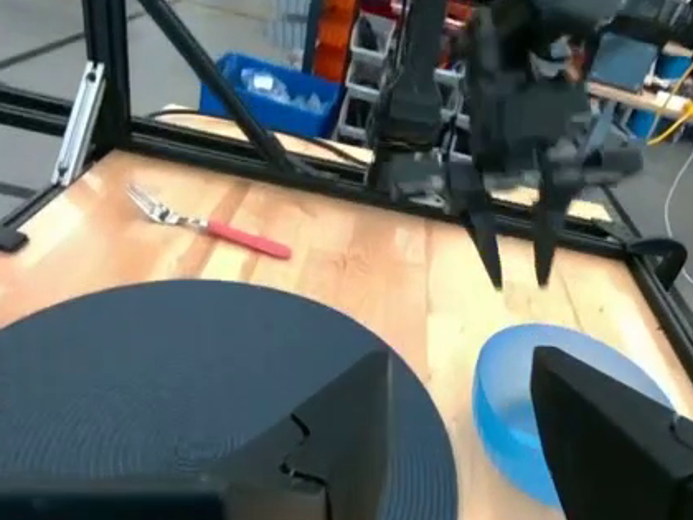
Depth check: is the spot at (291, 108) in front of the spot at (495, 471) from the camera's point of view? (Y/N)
N.
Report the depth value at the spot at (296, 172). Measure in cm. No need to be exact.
72 cm.
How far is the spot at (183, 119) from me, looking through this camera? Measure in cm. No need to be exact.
82 cm.
